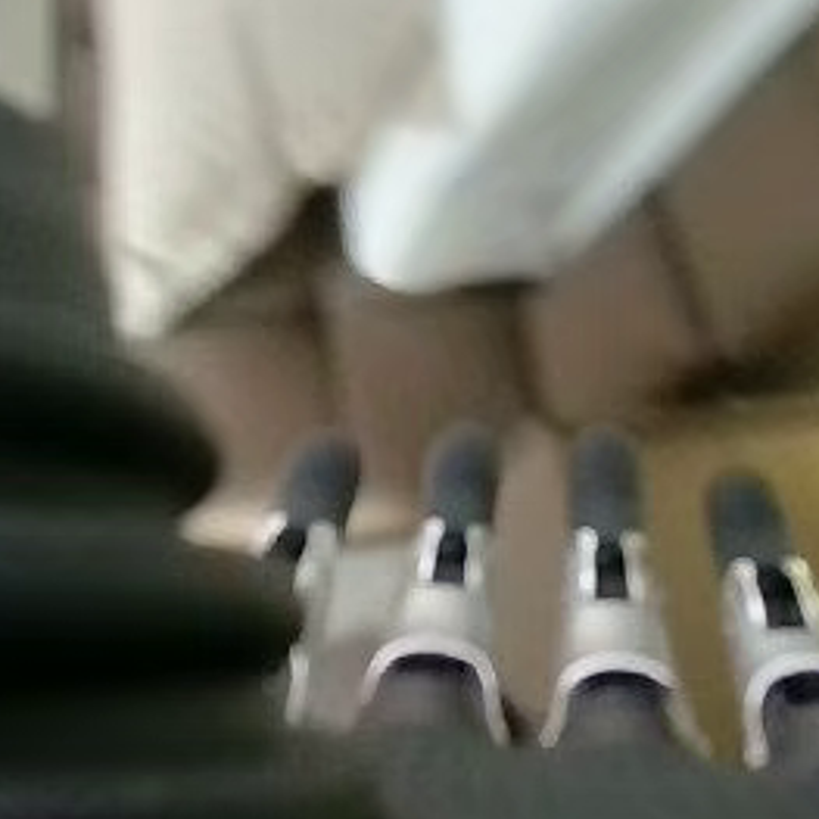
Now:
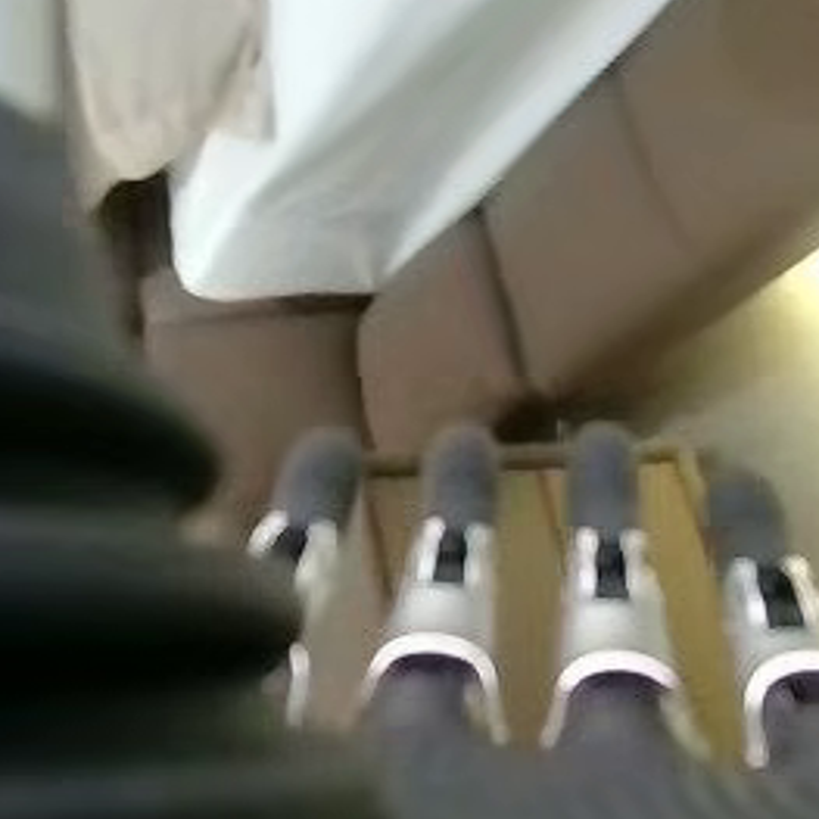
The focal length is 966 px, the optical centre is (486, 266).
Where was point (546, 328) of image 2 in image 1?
[728, 294]
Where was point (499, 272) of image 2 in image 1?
[677, 241]
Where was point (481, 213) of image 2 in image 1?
[657, 183]
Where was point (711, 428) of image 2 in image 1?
out of view
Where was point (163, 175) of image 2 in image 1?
[342, 171]
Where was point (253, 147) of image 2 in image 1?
[432, 137]
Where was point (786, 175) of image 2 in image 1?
out of view
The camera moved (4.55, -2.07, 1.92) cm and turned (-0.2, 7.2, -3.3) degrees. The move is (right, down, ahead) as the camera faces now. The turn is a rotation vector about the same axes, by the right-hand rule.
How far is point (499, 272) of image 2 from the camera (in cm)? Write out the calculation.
Match in image 1: (677, 241)
Lens distortion: small
Corrected for the turn = (677, 241) rotated by (0.2, -7.2, 3.3) degrees = (555, 245)
Shift in x = 555 - 499 = 56 px
Pixels from centre = 555 - 486 = 69 px
Depth = (focal length * move right - pixels from centre * move ahead) / shift = (966 * 4.55 - 69 * 1.92) / 56 = (4395.3 - 132.48) / 56 = 4262.82 / 56 = 76.1 cm
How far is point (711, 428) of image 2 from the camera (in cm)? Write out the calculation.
Match in image 1: out of view, so can't triangulate
Depth by eye ~ 82.1 cm
